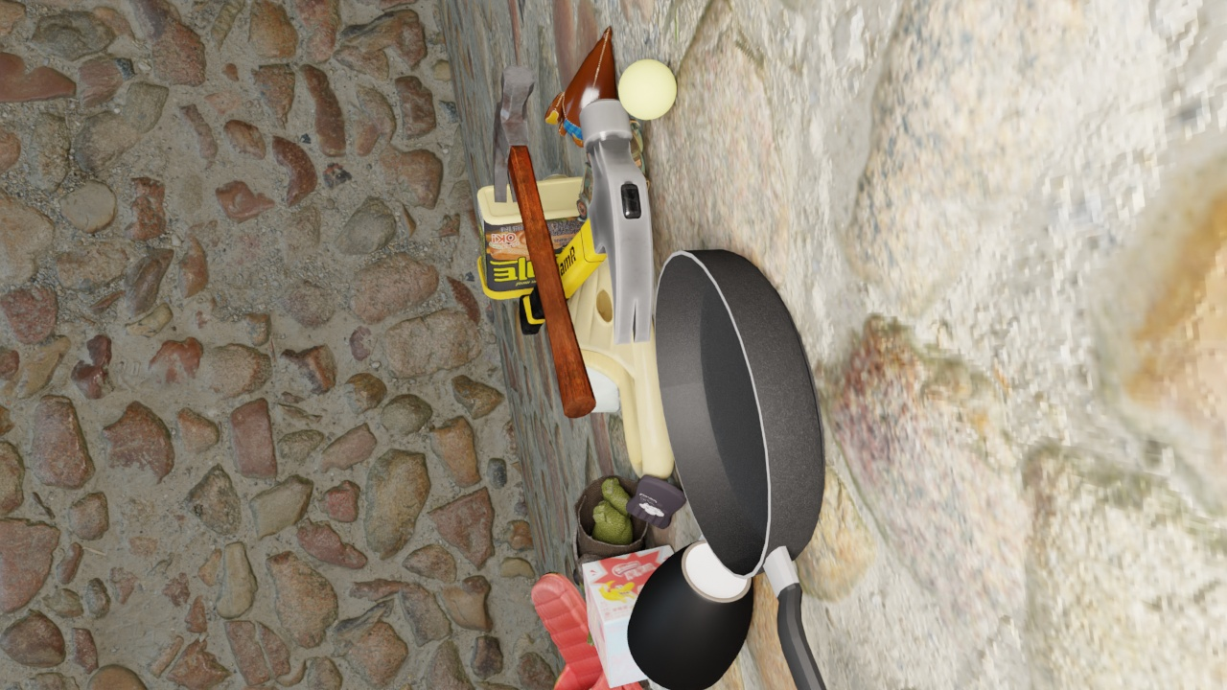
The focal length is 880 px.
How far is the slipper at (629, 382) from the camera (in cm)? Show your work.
Edge pixels: (605, 263), (660, 478)
True size across the line of sight ≈ 20.6 cm
Size in pixels = √((660 - 605)² + (478 - 263)²) = 222 px
Distance = focal length · true size / size in pixels = 880 · 20.6 / 222 = 81.7 cm
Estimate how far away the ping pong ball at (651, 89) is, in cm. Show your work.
Edge pixels: (647, 59), (647, 120)
True size across the line of sight ≈ 4.2 cm
Size in pixels = 120 - 59 = 61 px
Distance = focal length · true size / size in pixels = 880 · 4.2 / 61 = 60.6 cm
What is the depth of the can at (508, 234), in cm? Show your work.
Edge pixels: (490, 185), (491, 298)
True size across the line of sight ≈ 12.1 cm
Size in pixels = √((491 - 490)² + (298 - 185)²) = 113 px
Distance = focal length · true size / size in pixels = 880 · 12.1 / 113 = 94.2 cm
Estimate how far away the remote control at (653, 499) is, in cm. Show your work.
Edge pixels: (637, 482), (684, 504)
True size across the line of sight ≈ 4.9 cm
Size in pixels = √((684 - 637)² + (504 - 482)²) = 52 px
Distance = focal length · true size / size in pixels = 880 · 4.9 / 52 = 82.9 cm
